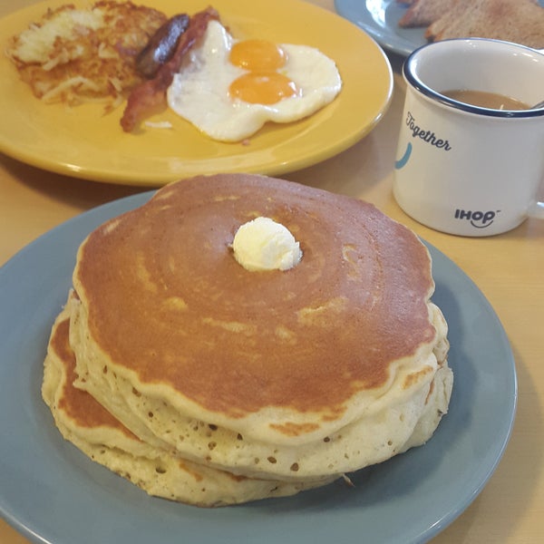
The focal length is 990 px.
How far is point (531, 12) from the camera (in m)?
0.65
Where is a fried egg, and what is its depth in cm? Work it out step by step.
Position in the image: (250, 84)
Opposite edges: (167, 93), (339, 77)
Size in pixels = sqrt((339 - 167)^2 + (93 - 77)^2) = 173 px
Real size: about 10.6 cm
Depth = focal length * real size / size in pixels = 990 * 10.6 / 173 = 60.7 cm
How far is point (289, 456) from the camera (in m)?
0.37
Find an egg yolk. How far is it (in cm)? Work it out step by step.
Position in the image: (262, 87)
Opposite edges: (228, 88), (296, 88)
Size in pixels = 296 - 228 = 68 px
Real size: about 4.2 cm
Depth = focal length * real size / size in pixels = 990 * 4.2 / 68 = 61.1 cm
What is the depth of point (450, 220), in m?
0.51
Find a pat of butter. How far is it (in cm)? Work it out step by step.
Position in the image: (266, 246)
Opposite edges: (234, 238), (301, 254)
Size in pixels = sqrt((301 - 234)^2 + (254 - 238)^2) = 69 px
Real size: about 2.8 cm
Depth = focal length * real size / size in pixels = 990 * 2.8 / 69 = 40.2 cm
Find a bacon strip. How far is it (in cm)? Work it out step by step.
Position in the image: (164, 74)
Opposite edges: (123, 130), (212, 8)
Size in pixels = sqrt((212 - 123)^2 + (130 - 8)^2) = 151 px
Real size: about 9.0 cm
Depth = focal length * real size / size in pixels = 990 * 9.0 / 151 = 59.0 cm
